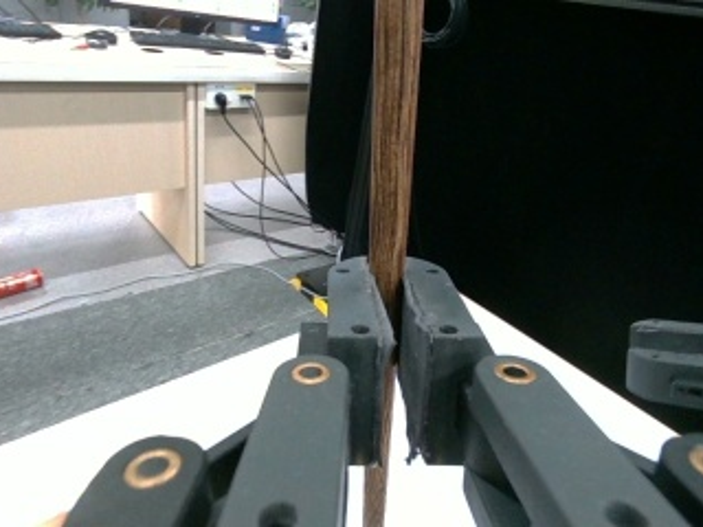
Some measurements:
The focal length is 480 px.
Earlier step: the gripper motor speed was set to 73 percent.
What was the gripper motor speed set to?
73 percent
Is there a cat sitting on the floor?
No, there is no cat on the floor.
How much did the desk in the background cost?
The photo can't show what the desk cost.
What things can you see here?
A gripper, a brown wooden stick, a desk, keyboards, cables, a power outlet and a white tabletop.
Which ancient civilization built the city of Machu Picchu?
The Inca civilization built Machu Picchu.
distance from camera to the surface at x=620, y=36? (in centimeters) Round it.
103 cm
The surface at x=222, y=159 closer than the point near x=396, y=143? Yes or no?
no
From the camera, how far is the surface at x=130, y=126? (in centimeters) Round it.
140 cm
